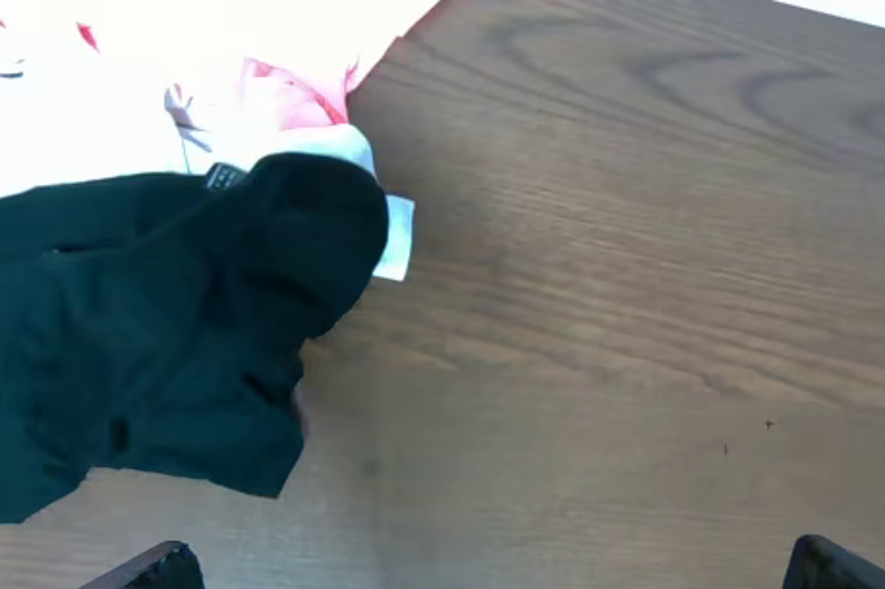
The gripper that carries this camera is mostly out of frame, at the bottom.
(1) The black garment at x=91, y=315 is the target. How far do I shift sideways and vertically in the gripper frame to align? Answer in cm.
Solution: 18.3 cm left, 4.3 cm down
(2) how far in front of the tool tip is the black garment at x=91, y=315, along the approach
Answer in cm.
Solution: approximately 19.9 cm
